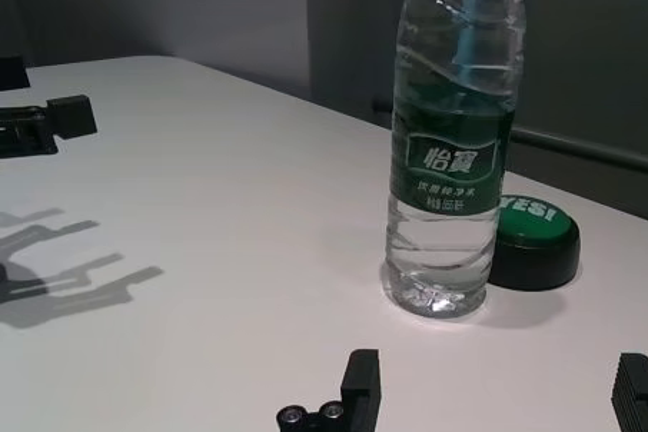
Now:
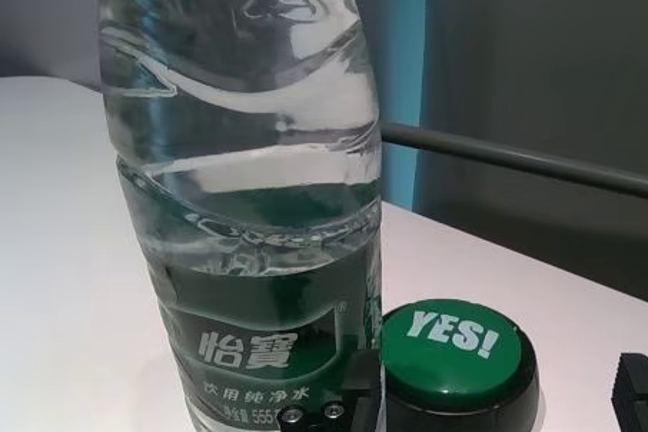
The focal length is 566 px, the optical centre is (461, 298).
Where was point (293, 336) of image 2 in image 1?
[475, 154]
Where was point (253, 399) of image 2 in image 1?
[446, 192]
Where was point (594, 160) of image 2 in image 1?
[611, 152]
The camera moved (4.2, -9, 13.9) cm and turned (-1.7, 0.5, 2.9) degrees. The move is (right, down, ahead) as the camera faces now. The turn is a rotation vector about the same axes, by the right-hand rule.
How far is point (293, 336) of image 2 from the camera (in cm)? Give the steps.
In image 1: (475, 154)
Lens distortion: small
With the camera's turn undone = (475, 154) rotated by (1.7, -0.5, -2.9) degrees = (462, 136)
Shift in y = 136 - 336 = -200 px
Pixels from centre = 136 - 298 = -162 px
Depth = (focal length · move down - pixels from centre · move ahead) / shift = (566 · (-9) - (-162) · 13.9) / (-200) = (-5094 - (-2251.8)) / (-200) = -2842.2 / (-200) = 14.2 cm
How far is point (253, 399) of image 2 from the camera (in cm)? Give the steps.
In image 1: (446, 192)
Lens distortion: small
With the camera's turn undone = (446, 192) rotated by (1.7, -0.5, -2.9) degrees = (435, 176)
Shift in y = 176 - 399 = -223 px
Pixels from centre = 176 - 298 = -122 px
Depth = (focal length · move down - pixels from centre · move ahead) / shift = (566 · (-9) - (-122) · 13.9) / (-223) = (-5094 - (-1695.8)) / (-223) = -3398.2 / (-223) = 15.2 cm
